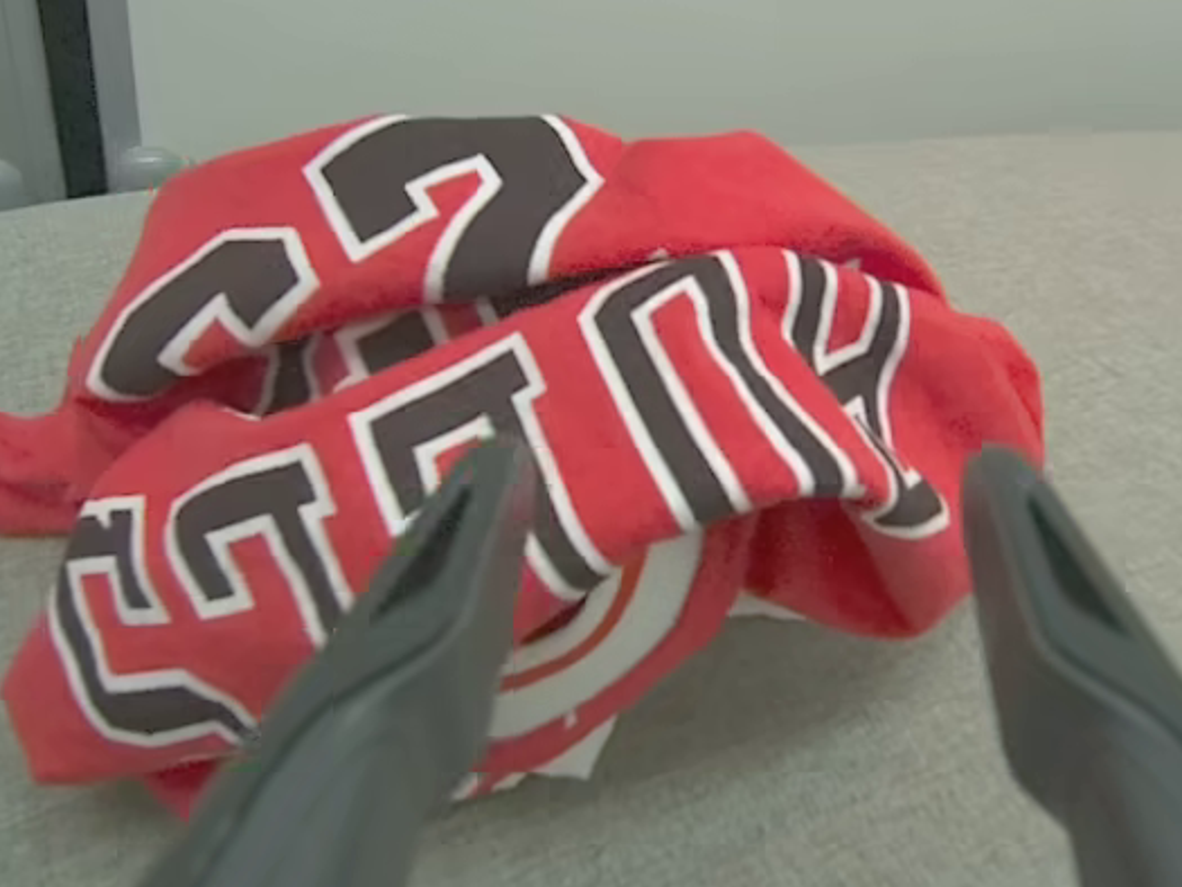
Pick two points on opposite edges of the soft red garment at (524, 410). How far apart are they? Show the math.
Real size ≈ 14.3 cm
Edges: (58, 581), (923, 266)
Apparent size = √((923 − 58)² + (581 − 266)²) = 921 px
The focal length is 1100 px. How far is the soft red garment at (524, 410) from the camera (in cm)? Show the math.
Distance from the camera = focal length × real size / apparent size = 1100 × 14.3 / 921 = 17.1 cm
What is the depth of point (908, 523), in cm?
16.9
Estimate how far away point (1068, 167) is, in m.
0.49
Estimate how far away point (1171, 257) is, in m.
0.42
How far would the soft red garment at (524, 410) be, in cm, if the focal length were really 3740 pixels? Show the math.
Distance from the camera = focal length × real size / apparent size = 3740 × 14.3 / 921 = 58.1 cm
